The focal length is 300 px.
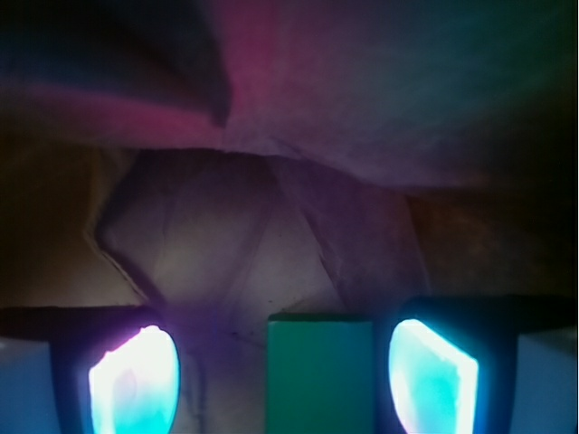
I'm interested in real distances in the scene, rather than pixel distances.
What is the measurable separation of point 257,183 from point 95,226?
6.5cm

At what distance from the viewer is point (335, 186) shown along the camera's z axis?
0.381ft

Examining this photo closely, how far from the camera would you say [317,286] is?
11.0 cm

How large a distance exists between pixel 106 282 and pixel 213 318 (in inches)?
1.68

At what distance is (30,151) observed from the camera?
4.57 inches

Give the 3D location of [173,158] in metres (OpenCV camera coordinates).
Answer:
(-0.040, -0.024, 0.117)

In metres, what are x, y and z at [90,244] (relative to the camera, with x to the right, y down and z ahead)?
(-0.071, 0.009, 0.111)

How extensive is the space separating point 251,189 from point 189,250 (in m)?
0.033

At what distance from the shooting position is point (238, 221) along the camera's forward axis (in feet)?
0.372

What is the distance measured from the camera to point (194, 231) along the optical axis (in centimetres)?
11.3

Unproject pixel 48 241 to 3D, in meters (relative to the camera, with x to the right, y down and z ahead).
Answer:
(-0.089, 0.008, 0.111)

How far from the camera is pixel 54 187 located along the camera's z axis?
11.4 centimetres

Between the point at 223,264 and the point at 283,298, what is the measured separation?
2.6 centimetres

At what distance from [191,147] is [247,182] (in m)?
0.026

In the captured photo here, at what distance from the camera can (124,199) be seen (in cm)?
11.4

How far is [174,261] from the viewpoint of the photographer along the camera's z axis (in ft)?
0.364

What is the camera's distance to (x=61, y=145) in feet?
0.383

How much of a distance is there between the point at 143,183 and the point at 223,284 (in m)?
0.050
